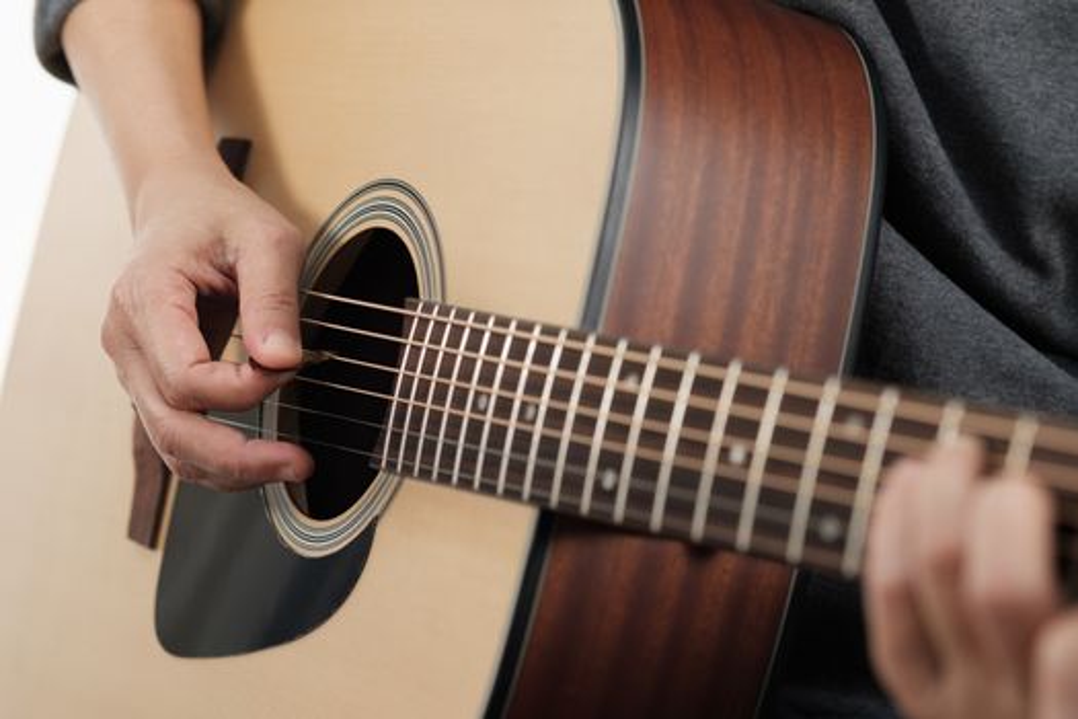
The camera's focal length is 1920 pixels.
the guitar string at (602, 504) depth value - 64.9 centimetres
